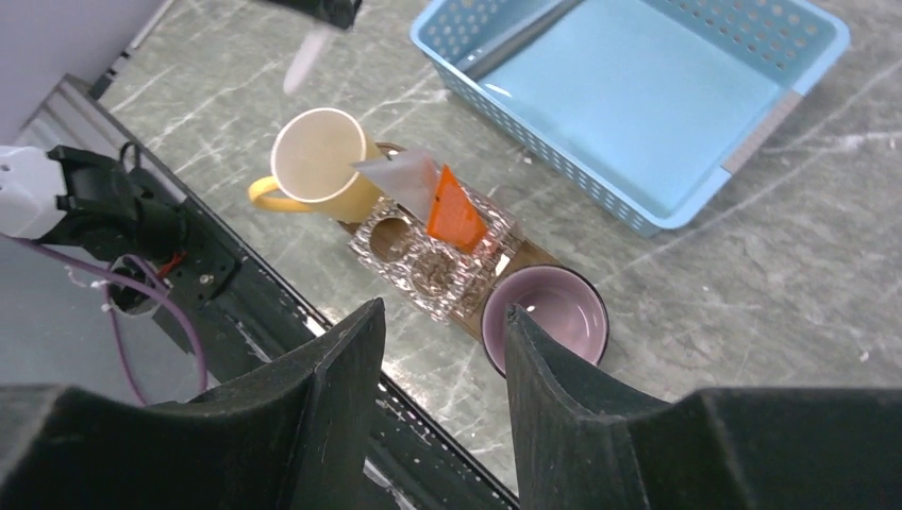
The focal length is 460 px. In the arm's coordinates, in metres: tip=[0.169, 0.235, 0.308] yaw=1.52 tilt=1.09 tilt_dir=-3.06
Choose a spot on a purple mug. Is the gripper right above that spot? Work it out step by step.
Purple mug: at (549, 289)
Spot straight below the gripper: (529, 336)
Offset right in the picture ≈ 0.022 m
Offset up in the picture ≈ 0.035 m
Picture right, in the arm's axes = (cos(yaw), sin(yaw)) = (cos(1.52), sin(1.52)) = (0.051, 0.999)
Picture up, in the arm's axes = (-sin(yaw), cos(yaw)) = (-0.999, 0.051)
Move = offset right × picture right + offset up × picture up = 0.022 × (0.051, 0.999) + 0.035 × (-0.999, 0.051) = (-0.034, 0.024) m
New position = tip + move = (0.169, 0.235) + (-0.034, 0.024) = (0.135, 0.259) m
Distance to move = √((-0.034)² + 0.024²) = 0.042 m
Lined up (within 0.02 m)? 0.042 ≥ 0.02, so no
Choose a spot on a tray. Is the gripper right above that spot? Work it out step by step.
Tray: at (647, 92)
Spot straight below the gripper: (529, 336)
Offset right in the picture ≈ 0.120 m
Offset up in the picture ≈ 0.233 m
Picture right, in the arm's axes = (cos(yaw), sin(yaw)) = (cos(1.52), sin(1.52)) = (0.051, 0.999)
Picture up, in the arm's axes = (-sin(yaw), cos(yaw)) = (-0.999, 0.051)
Move = offset right × picture right + offset up × picture up = 0.120 × (0.051, 0.999) + 0.233 × (-0.999, 0.051) = (-0.227, 0.132) m
New position = tip + move = (0.169, 0.235) + (-0.227, 0.132) = (-0.058, 0.367) m
Distance to move = √((-0.227)² + 0.132²) = 0.263 m
Lined up (within 0.02 m)? 0.263 ≥ 0.02, so no
